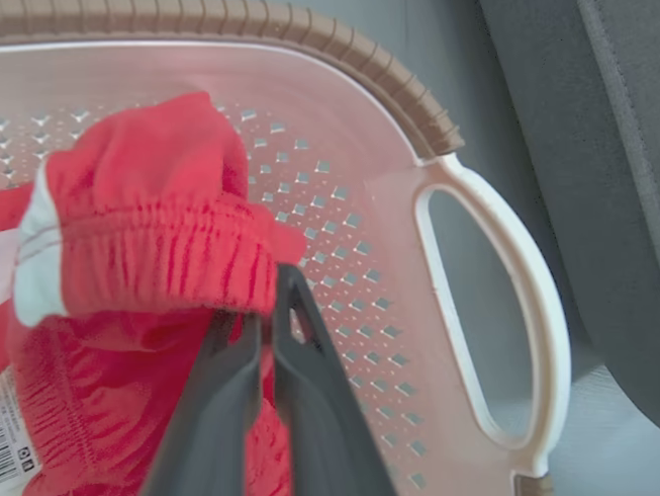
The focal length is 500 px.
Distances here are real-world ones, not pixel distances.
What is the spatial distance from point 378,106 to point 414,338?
91mm

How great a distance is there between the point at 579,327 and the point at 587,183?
12.8 cm

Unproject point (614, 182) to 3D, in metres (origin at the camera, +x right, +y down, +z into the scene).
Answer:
(0.169, -0.039, 0.310)

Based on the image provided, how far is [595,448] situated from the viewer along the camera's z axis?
0.439m

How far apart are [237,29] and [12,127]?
0.282 ft

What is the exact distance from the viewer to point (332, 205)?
0.210m

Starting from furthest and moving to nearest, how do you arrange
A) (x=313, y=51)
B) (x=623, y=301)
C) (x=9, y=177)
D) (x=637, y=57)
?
(x=623, y=301) > (x=637, y=57) > (x=9, y=177) > (x=313, y=51)

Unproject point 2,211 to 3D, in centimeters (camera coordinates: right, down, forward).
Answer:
(-14.3, -1.6, 20.3)

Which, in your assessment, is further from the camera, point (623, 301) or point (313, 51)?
point (623, 301)

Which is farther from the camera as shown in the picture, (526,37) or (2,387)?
(526,37)

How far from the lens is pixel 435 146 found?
0.571 feet

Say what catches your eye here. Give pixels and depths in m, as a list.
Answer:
- basket (38,11): 0.120 m

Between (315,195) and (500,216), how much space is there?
0.079 metres

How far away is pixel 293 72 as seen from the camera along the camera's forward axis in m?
0.170

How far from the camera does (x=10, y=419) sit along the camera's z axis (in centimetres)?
21.1

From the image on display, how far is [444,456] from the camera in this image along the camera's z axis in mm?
199

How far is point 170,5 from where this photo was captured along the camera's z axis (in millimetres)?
135

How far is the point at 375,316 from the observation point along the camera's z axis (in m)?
0.215
